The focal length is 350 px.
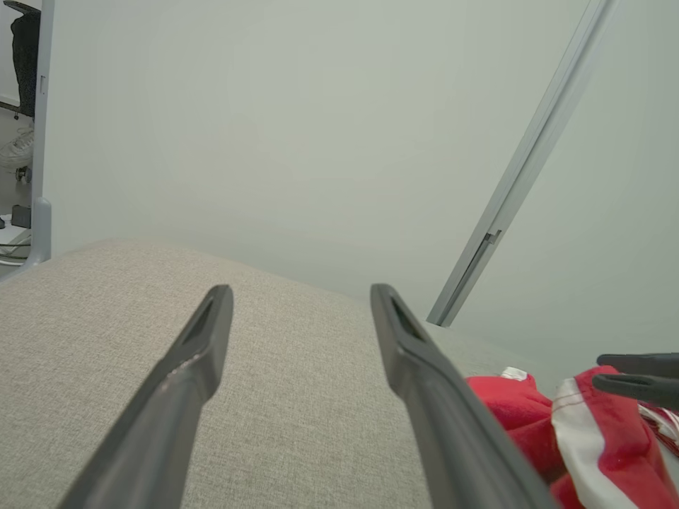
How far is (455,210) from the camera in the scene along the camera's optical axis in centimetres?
78.2

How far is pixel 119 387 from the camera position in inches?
9.50

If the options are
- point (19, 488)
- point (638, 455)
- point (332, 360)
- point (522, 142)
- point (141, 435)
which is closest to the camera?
point (141, 435)

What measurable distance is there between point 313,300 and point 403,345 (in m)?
0.391

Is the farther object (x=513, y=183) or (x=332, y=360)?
(x=513, y=183)

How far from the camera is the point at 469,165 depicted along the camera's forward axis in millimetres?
749

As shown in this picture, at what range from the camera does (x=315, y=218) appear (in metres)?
0.774

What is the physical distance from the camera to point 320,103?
68.9 centimetres

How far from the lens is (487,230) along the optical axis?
807 mm

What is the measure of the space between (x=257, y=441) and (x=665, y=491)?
24.6 centimetres

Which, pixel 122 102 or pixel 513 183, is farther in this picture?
pixel 513 183

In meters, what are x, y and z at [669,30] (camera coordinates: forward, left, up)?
(0.667, -0.633, 0.429)

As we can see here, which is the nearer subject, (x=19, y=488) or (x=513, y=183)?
(x=19, y=488)

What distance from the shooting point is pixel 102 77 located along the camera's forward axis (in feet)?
2.128

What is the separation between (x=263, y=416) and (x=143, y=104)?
26.97 inches

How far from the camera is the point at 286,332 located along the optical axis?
371mm

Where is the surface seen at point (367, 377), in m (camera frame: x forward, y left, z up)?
(0.347, -0.027, -0.121)

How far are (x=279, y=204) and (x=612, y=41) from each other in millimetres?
728

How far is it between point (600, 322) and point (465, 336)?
1.803 ft

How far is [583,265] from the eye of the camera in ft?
2.731

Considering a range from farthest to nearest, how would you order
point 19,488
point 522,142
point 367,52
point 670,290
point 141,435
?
point 670,290 > point 522,142 > point 367,52 > point 19,488 > point 141,435

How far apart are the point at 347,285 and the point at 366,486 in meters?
0.597

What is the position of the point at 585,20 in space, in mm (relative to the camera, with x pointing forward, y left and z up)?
(662, -464, 442)
